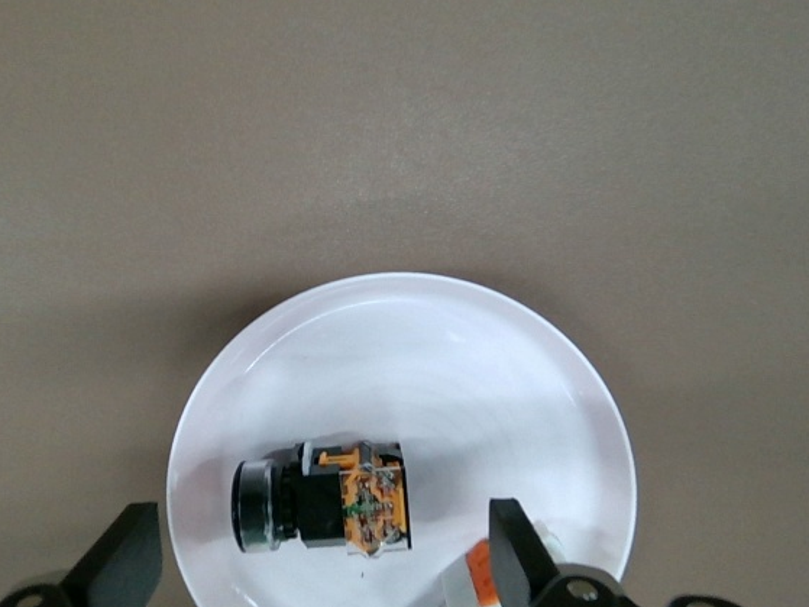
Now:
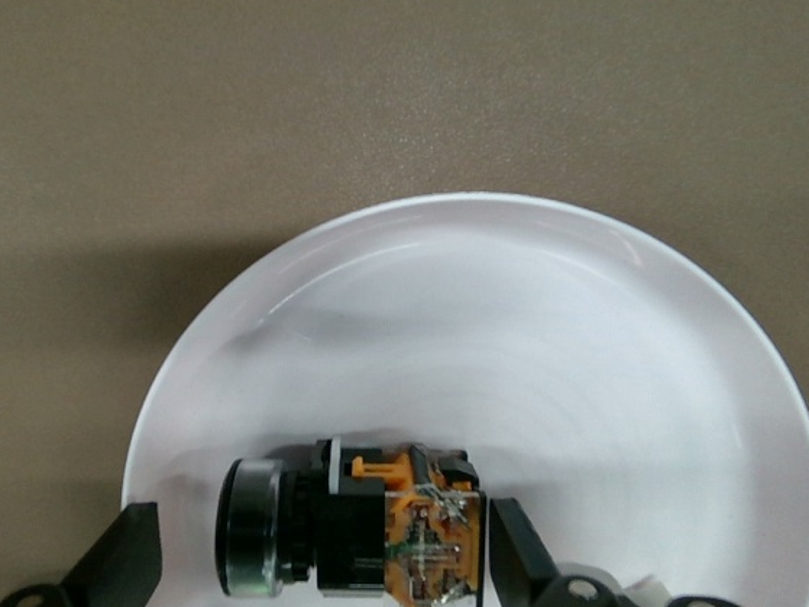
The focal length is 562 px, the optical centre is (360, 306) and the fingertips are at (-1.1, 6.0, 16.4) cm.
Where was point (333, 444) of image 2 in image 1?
[305, 445]
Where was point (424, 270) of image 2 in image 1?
[359, 322]
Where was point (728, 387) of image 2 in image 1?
[571, 385]
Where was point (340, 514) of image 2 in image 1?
[312, 490]
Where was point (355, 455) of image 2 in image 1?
[322, 451]
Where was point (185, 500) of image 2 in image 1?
[209, 491]
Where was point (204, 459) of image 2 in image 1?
[220, 463]
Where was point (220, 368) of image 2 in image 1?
[227, 400]
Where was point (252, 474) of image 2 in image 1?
[252, 470]
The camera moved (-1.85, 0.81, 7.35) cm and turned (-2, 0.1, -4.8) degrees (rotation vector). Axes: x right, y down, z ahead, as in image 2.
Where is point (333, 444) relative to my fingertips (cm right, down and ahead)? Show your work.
Same point in image 1: (305, 445)
Lens distortion: small
Corrected for the turn = (305, 445) rotated by (2, -0.1, 4.8) degrees = (294, 419)
Parallax in x = 294 - 333 = -39 px
Pixels from centre = 294 - 360 = -66 px
Depth = (focal length * move right - pixels from centre * move ahead) / parallax = (562 * (-1.85) - (-66) * 7.35) / (-39) = (-1039.7 - (-485.1)) / (-39) = -554.6 / (-39) = 14.2 cm
Right of the camera = (x - centre x) * depth / focal length = (333 - 360) * 14.2 / 562 = -0.7 cm
Down from the camera = (y - centre y) * depth / focal length = (444 - 306) * 14.2 / 562 = 3.5 cm
From the fingertips = (right, down, depth) - fingertips = (-0.7, 3.5, 14.2) - (-1.1, 6.0, 16.4) = (0.4, -2.5, -2.2) cm
Between the fingers? no
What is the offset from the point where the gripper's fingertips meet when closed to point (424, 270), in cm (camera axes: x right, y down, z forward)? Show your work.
Same point in image 1: (359, 322)
Lens distortion: small
Corrected for the turn = (359, 322) rotated by (2, -0.1, 4.8) degrees = (358, 302)
Parallax in x = 358 - 424 = -66 px
Pixels from centre = 358 - 360 = -2 px
Depth = (focal length * move right - pixels from centre * move ahead) / parallax = (562 * (-1.85) - (-2) * 7.35) / (-66) = (-1039.7 - (-14.7)) / (-66) = -1025 / (-66) = 15.5 cm
Right of the camera = (x - centre x) * depth / focal length = (424 - 360) * 15.5 / 562 = 1.8 cm
Down from the camera = (y - centre y) * depth / focal length = (270 - 306) * 15.5 / 562 = -1.0 cm
From the fingertips = (right, down, depth) - fingertips = (1.8, -1.0, 15.5) - (-1.1, 6.0, 16.4) = (2.9, -7.0, -0.9) cm
Between the fingers? no
